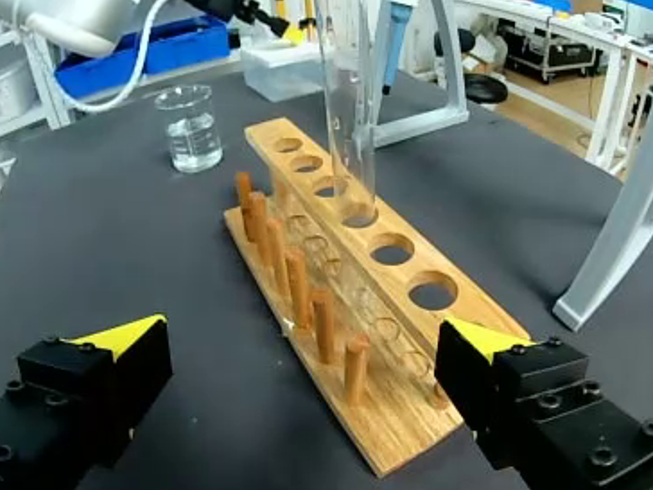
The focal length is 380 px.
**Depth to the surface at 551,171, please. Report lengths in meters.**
The depth is 0.359 meters.

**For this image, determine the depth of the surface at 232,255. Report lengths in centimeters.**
That's 30.0 centimeters.

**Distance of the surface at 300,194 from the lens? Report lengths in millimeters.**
212 millimeters.

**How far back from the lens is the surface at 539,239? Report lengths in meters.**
The surface at 539,239 sits about 0.289 meters away.

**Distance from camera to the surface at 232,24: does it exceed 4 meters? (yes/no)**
no

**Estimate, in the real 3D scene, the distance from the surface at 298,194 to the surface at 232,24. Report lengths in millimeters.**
Close to 2232 millimeters.

